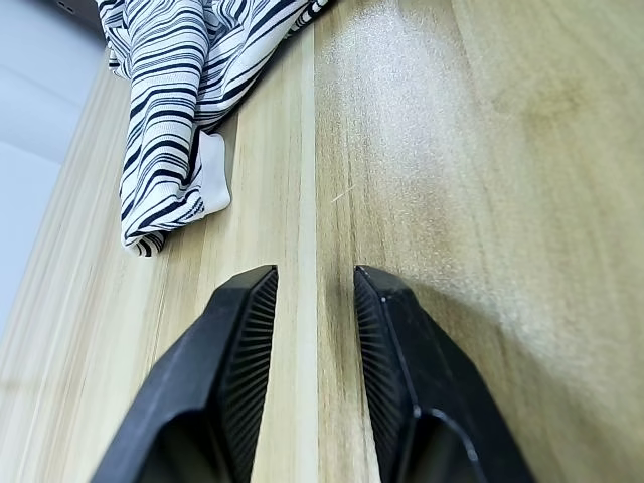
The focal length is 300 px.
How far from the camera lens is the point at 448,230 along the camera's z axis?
99 millimetres

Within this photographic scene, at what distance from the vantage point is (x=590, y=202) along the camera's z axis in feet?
0.261

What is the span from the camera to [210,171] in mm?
204

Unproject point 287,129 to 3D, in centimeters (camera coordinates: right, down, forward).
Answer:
(-2.2, -7.8, 18.5)

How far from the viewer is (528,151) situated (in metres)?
0.092

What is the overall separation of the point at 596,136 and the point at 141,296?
0.890 ft

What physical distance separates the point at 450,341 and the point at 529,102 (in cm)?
8.4

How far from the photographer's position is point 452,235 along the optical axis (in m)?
0.098

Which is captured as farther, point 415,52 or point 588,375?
point 415,52

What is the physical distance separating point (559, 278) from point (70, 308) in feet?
1.347

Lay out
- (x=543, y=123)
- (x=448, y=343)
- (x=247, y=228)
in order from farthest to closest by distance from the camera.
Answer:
(x=247, y=228) → (x=543, y=123) → (x=448, y=343)

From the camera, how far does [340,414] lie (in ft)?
0.353

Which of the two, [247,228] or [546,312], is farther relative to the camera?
[247,228]

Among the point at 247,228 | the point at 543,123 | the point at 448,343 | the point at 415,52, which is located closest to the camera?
the point at 448,343

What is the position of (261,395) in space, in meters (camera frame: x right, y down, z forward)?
(-0.015, 0.034, 0.075)

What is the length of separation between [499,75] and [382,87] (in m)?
0.049

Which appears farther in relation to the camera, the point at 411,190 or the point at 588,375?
the point at 411,190

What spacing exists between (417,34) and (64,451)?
359 millimetres

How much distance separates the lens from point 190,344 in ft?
0.200

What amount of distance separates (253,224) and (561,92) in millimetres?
148

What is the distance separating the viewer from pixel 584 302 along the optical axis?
7.4 centimetres

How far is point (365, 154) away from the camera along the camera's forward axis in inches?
5.24

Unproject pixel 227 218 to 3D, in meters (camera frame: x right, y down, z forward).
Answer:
(-0.063, -0.026, 0.199)
